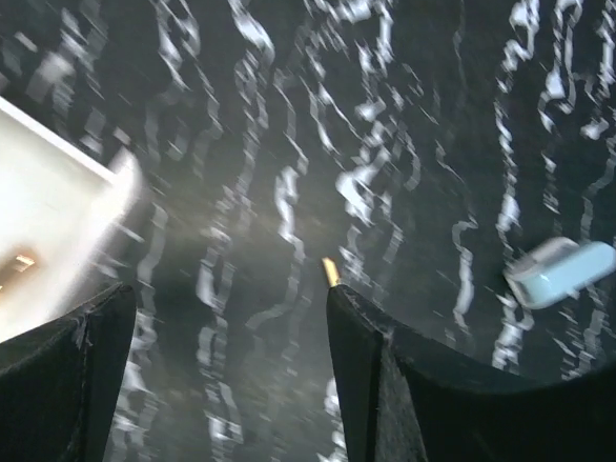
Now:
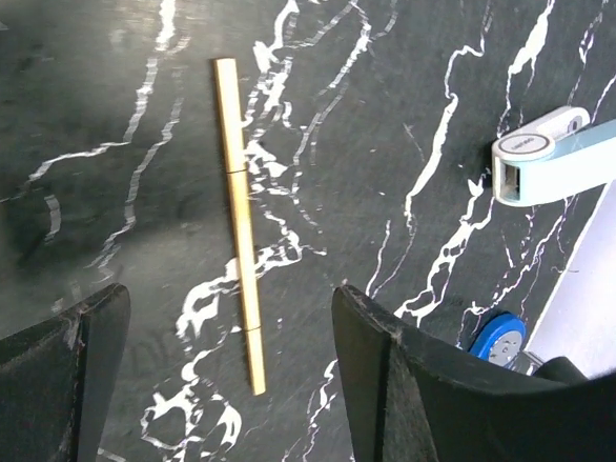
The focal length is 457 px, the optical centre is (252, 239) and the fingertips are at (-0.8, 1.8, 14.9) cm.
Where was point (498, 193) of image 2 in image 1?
[521, 300]
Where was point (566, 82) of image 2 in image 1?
[546, 225]
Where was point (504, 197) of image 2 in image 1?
[526, 302]
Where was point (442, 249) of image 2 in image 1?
[499, 346]
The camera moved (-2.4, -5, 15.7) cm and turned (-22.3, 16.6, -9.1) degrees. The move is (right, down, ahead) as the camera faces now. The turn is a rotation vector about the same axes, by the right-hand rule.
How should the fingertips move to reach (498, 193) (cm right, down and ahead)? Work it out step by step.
In image 1: (521, 300)
Lens distortion: small
Corrected for the turn = (521, 300) rotated by (22.3, -16.6, 9.1) degrees = (368, 150)
Parallax in x = 368 - 498 = -130 px
Pixels from centre = 368 - 252 = 116 px
Depth = (focal length × move right - pixels from centre × move ahead) / parallax = (457 × (-2.4) - 116 × 15.7) / (-130) = (-1096.8 - 1821.2) / (-130) = -2918 / (-130) = 22.4 cm
Right of the camera ≈ 12.2 cm
Down from the camera ≈ -2.3 cm
Offset = (right, down, depth) - fingertips = (12.2, -2.3, 22.4) - (-0.8, 1.8, 14.9) = (13.0, -4.1, 7.5) cm
Between the fingers? no
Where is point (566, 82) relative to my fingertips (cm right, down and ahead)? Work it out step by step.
In image 1: (546, 225)
Lens distortion: small
Corrected for the turn = (546, 225) rotated by (22.3, -16.6, 9.1) degrees = (409, 85)
Parallax in x = 409 - 566 = -157 px
Pixels from centre = 409 - 252 = 157 px
Depth = (focal length × move right - pixels from centre × move ahead) / parallax = (457 × (-2.4) - 157 × 15.7) / (-157) = (-1096.8 - 2464.9) / (-157) = -3561.7 / (-157) = 22.7 cm
Right of the camera ≈ 15.8 cm
Down from the camera ≈ -7.9 cm
Offset = (right, down, depth) - fingertips = (15.8, -7.9, 22.7) - (-0.8, 1.8, 14.9) = (16.6, -9.7, 7.8) cm
Between the fingers? no
